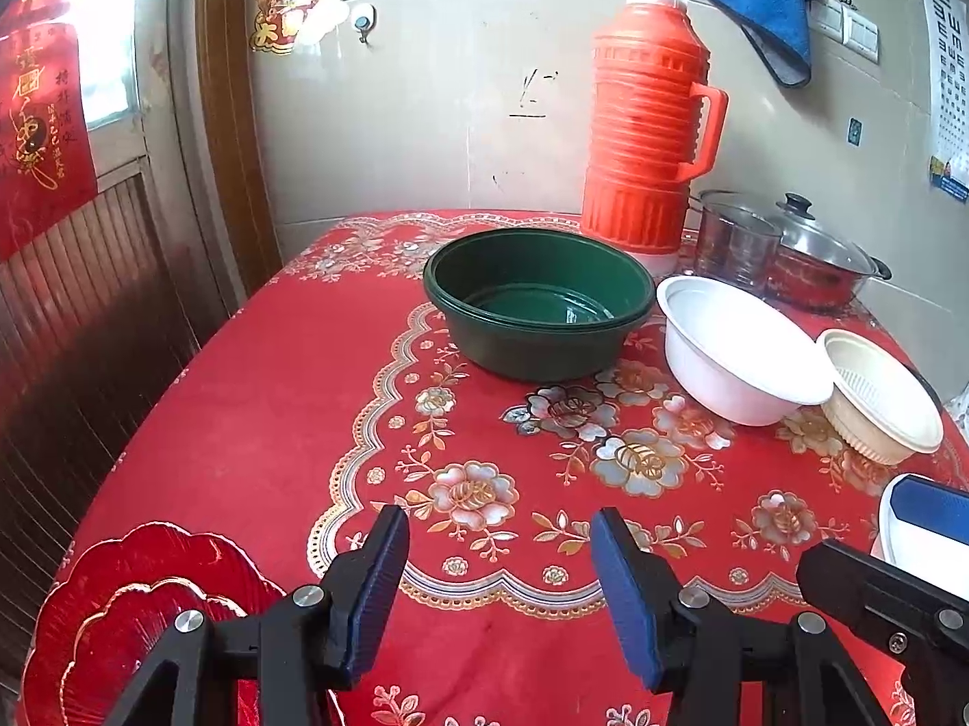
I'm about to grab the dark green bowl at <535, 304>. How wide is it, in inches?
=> Approximately 5.7 inches.
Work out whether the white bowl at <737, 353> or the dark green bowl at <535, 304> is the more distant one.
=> The dark green bowl.
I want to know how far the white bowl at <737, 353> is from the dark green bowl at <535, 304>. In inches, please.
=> Approximately 7.3 inches.
